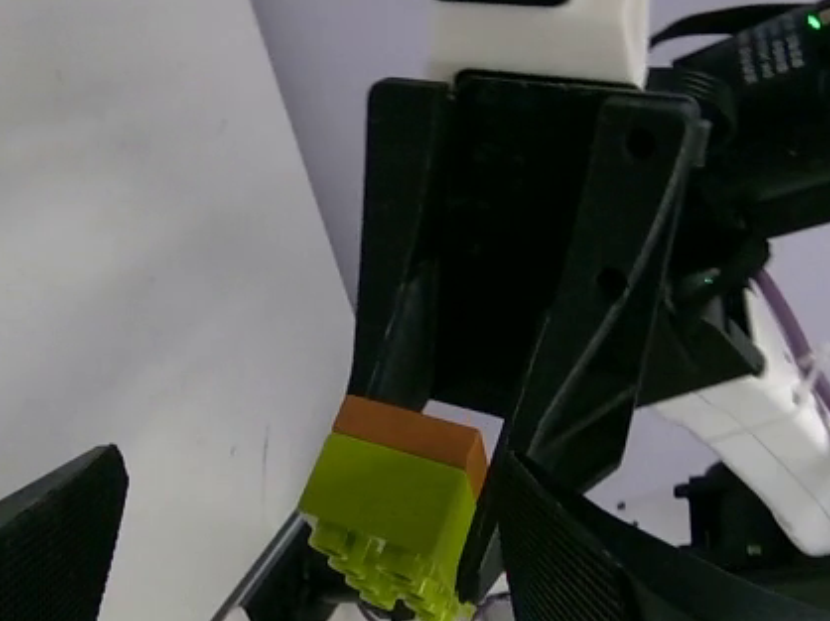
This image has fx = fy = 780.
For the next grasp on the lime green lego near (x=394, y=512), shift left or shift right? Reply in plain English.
With the gripper as reference, the lime green lego near (x=394, y=512) sits to the right.
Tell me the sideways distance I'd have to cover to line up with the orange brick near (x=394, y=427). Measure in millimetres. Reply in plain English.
To be in line with the orange brick near (x=394, y=427), the fingertips should slide 18 mm right.
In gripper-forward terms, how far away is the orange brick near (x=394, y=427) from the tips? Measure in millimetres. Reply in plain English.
Only counting the approach direction, the orange brick near (x=394, y=427) is forward of the fingertip plane by 16 mm.
